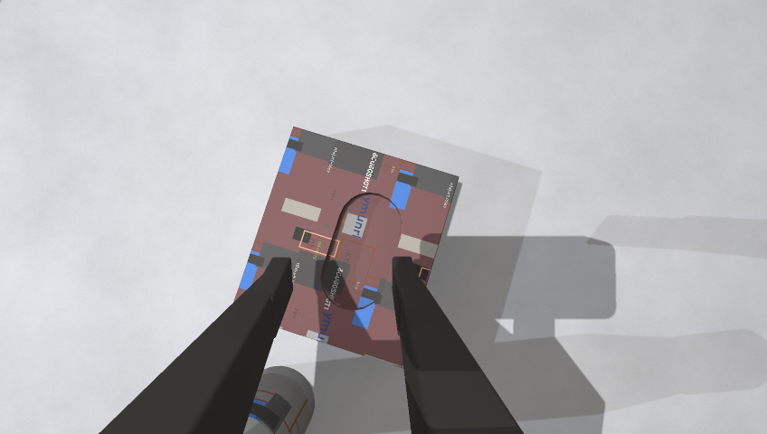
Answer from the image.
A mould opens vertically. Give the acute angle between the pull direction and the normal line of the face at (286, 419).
90 deg

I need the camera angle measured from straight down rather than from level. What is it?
5 deg

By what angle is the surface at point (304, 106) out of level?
0 deg

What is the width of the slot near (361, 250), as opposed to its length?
0.034 m

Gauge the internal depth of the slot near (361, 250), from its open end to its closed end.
0.009 m

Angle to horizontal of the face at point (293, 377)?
90 deg

